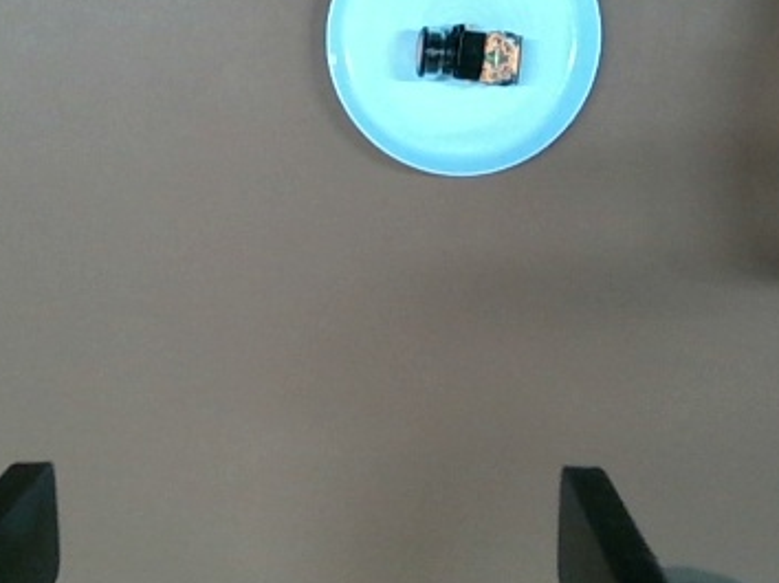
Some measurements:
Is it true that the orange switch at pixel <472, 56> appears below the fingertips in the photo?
no

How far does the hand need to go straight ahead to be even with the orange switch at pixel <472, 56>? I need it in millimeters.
414

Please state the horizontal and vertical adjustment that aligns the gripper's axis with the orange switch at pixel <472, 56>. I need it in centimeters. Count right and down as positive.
(+8, -12)

